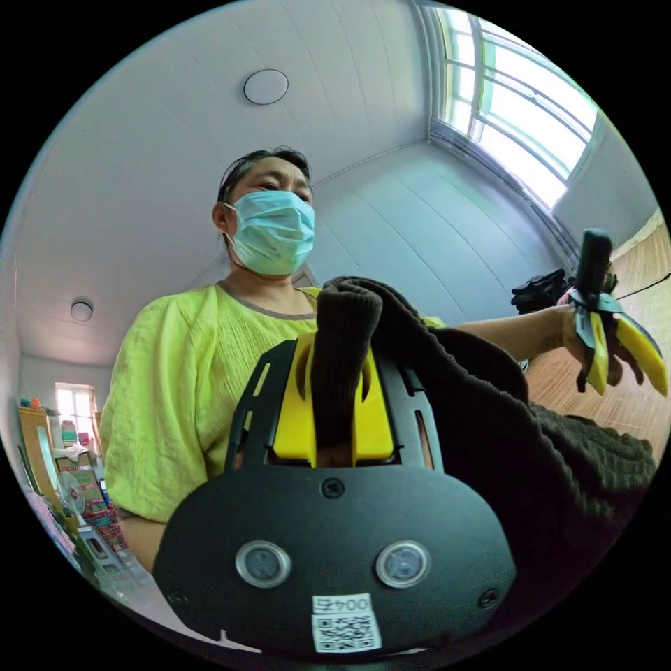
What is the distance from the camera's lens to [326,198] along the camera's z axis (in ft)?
9.03

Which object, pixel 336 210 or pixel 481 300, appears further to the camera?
pixel 336 210

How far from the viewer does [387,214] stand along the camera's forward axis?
8.019ft

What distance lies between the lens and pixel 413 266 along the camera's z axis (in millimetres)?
2258

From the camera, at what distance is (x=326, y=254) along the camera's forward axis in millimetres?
2623

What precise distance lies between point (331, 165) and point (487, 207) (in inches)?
102.69

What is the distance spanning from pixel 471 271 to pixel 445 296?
51.4 cm

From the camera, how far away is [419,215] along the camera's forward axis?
2.31 metres

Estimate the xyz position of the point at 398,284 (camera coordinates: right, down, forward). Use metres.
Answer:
(0.736, -0.718, 2.273)

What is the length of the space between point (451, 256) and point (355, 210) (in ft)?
5.09

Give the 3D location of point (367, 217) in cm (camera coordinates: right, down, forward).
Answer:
(43.7, -184.8, 252.4)

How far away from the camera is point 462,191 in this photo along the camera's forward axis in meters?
2.15

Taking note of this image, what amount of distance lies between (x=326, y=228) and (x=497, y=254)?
8.053 feet

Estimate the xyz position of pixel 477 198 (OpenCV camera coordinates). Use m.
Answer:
(2.152, -2.231, 2.061)

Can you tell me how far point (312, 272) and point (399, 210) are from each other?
156.5cm

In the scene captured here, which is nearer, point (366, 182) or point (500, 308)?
point (500, 308)

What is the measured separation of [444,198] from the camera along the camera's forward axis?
2228 millimetres

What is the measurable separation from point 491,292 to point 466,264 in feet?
1.53

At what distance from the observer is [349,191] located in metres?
2.65

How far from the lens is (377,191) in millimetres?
2528
